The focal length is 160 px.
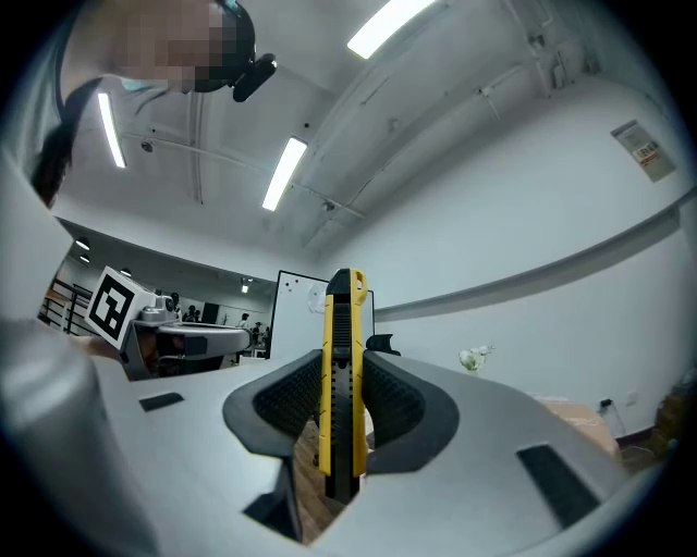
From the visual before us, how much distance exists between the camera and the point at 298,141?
4.463ft

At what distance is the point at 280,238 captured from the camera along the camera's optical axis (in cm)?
351.1

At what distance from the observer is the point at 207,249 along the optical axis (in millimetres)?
2560

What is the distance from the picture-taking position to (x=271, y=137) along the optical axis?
1.750m

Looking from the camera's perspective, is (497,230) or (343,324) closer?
(343,324)

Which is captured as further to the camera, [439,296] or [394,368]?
[439,296]

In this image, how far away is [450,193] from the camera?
58.38 inches

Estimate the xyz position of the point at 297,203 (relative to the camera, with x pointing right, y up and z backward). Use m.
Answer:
(-0.876, 1.259, -2.795)

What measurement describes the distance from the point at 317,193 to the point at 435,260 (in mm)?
1853

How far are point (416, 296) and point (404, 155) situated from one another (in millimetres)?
1696

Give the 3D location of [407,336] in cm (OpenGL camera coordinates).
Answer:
(70.3, -72.6, -173.3)

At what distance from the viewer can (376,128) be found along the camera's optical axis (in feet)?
5.252

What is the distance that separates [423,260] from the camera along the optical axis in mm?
1640

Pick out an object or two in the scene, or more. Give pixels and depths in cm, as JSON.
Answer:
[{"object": "knife", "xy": [342, 381], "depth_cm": 9.6}]

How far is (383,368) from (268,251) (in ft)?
11.931

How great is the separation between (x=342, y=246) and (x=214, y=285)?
14.945 ft

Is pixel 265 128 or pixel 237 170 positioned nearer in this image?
pixel 265 128

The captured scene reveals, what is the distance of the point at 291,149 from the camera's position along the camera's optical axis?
1429 mm
